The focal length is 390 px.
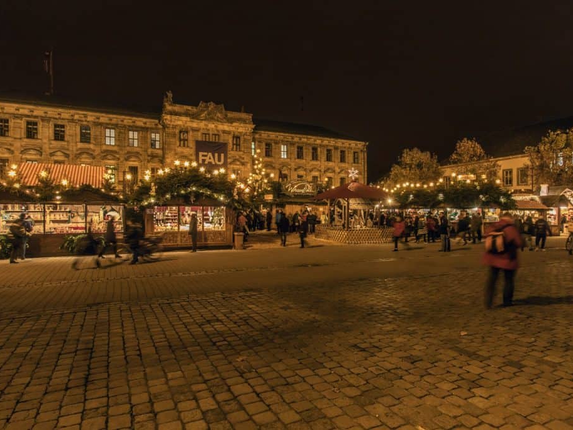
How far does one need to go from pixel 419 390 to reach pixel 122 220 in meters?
17.0

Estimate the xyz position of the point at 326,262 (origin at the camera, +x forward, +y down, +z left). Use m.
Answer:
(13.74, 1.69, -1.41)

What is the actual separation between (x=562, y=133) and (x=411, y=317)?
1930 inches

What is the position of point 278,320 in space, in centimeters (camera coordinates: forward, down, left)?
(631, 171, 12)

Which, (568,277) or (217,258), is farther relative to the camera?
(217,258)

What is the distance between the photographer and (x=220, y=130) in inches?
1730

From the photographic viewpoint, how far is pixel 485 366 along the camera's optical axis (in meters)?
4.34

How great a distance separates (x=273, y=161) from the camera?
4760 centimetres

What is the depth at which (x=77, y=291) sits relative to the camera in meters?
8.98

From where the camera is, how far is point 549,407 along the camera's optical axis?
3.40 m

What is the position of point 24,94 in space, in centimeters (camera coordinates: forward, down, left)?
(4014, -1240, 2707)

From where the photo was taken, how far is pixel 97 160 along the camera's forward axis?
39611mm

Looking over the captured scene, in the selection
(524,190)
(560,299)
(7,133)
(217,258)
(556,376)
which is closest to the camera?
(556,376)

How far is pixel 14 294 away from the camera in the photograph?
8.60 metres

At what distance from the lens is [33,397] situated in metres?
3.72

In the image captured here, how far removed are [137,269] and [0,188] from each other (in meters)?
8.82

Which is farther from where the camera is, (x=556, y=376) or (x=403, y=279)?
(x=403, y=279)

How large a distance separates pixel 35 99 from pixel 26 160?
668 cm

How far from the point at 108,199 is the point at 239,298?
12.5 metres

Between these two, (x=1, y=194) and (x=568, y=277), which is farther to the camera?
(x=1, y=194)

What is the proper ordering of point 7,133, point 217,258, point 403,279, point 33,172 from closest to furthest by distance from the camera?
point 403,279, point 217,258, point 33,172, point 7,133

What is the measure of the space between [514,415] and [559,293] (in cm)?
627

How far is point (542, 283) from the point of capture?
9350 millimetres
